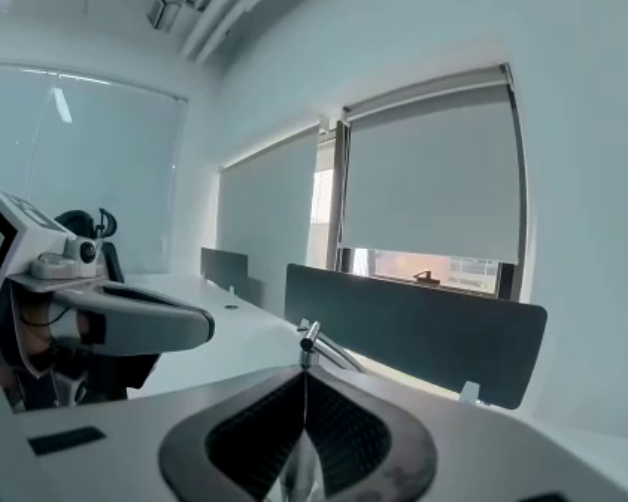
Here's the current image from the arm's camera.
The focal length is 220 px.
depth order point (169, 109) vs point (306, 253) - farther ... point (169, 109)
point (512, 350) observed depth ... 0.357 m
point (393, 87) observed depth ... 0.820 m
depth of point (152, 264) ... 1.699 m
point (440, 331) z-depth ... 0.477 m
